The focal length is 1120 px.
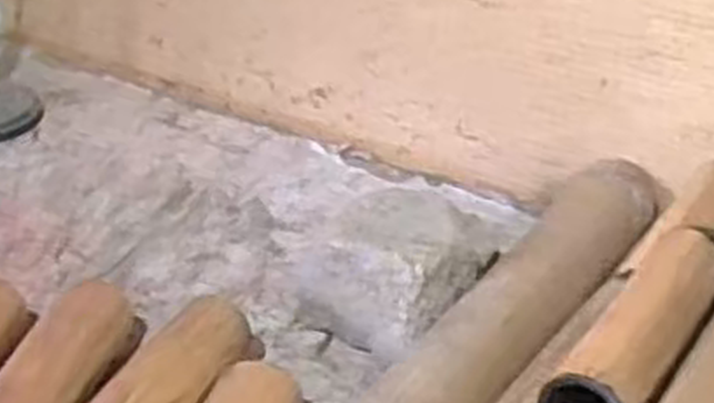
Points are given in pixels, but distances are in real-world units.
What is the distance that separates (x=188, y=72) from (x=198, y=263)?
11.93 inches

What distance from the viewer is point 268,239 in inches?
37.35

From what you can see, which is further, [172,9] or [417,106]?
[172,9]

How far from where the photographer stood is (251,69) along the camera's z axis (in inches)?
43.76

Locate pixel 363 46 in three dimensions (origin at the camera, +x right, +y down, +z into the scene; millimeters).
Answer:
(6, -141, 1024)

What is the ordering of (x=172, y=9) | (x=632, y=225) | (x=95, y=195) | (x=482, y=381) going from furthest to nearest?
(x=172, y=9), (x=95, y=195), (x=632, y=225), (x=482, y=381)

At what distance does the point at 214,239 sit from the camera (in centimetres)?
94.8

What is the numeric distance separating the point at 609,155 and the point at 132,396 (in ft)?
1.515

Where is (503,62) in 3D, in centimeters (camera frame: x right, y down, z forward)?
(12.3, -11.7, 94.8)

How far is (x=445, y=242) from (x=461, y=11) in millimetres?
252

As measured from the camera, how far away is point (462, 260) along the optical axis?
787mm

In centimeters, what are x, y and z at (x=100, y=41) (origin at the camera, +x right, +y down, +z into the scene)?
(-27.1, -16.9, 119.8)

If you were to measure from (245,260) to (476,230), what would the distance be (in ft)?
0.651

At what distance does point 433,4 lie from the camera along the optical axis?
3.129ft

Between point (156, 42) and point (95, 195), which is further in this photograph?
point (156, 42)

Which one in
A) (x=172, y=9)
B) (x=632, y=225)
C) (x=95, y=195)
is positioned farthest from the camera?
(x=172, y=9)

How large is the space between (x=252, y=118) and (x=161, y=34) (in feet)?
0.426

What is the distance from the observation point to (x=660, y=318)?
0.636 meters

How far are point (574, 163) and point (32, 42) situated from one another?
63.8cm

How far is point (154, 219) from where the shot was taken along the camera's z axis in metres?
0.964

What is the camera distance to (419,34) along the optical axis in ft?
3.211

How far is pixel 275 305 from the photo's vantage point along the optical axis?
2.836 ft
